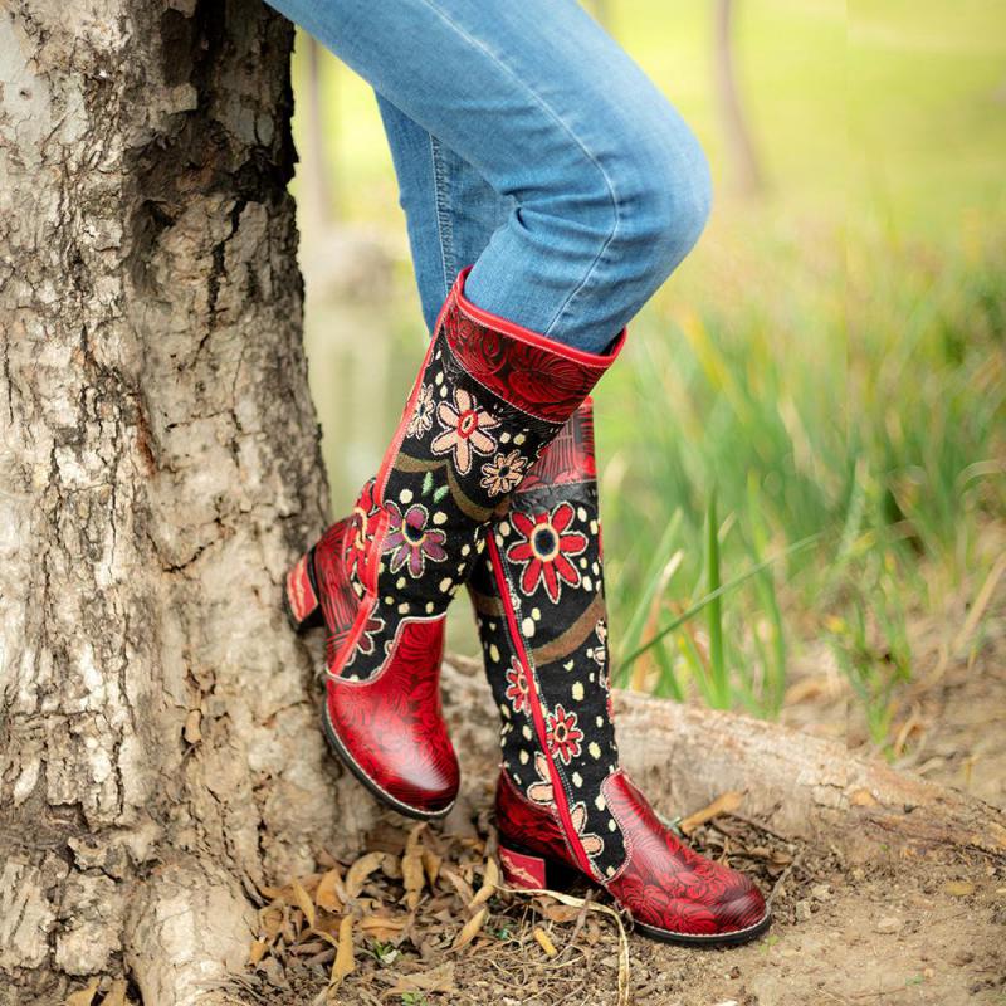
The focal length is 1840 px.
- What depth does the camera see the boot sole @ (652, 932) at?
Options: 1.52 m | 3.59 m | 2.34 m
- 1.52 m
